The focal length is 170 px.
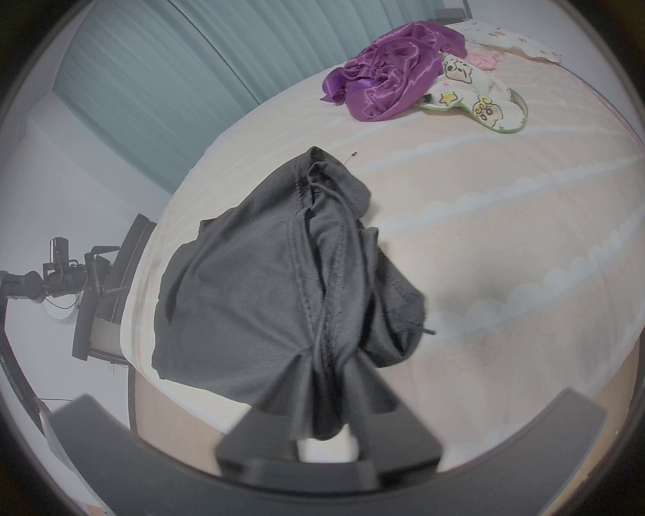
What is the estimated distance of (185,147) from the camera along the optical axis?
1.279 metres

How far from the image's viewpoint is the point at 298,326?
13.0cm

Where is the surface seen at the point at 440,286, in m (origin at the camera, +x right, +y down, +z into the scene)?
(0.070, 0.016, 0.090)

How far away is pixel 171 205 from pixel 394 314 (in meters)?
0.942

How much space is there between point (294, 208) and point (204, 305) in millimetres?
158

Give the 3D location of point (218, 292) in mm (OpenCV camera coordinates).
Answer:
(-120, 39, 181)

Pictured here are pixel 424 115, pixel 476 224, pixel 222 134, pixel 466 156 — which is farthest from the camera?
pixel 222 134

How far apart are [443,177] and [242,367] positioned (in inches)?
9.62

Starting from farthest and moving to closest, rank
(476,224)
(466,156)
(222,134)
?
(222,134), (466,156), (476,224)

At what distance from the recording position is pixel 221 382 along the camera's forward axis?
0.455ft

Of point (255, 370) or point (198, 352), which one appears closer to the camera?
point (255, 370)

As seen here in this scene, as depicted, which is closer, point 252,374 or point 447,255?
point 447,255

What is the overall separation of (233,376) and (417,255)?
0.627 ft

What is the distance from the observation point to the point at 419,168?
133 mm

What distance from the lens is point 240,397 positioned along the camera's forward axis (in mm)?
128

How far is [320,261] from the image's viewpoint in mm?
147

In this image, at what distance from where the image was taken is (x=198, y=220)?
31.3cm

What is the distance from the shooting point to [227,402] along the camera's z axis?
118 mm

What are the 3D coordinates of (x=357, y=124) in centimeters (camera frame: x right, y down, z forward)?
(5.1, -19.3, 20.9)

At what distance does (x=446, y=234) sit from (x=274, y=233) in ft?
0.492

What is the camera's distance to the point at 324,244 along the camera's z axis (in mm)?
152

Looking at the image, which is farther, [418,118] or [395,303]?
[418,118]

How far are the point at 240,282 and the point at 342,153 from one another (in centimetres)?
18.9
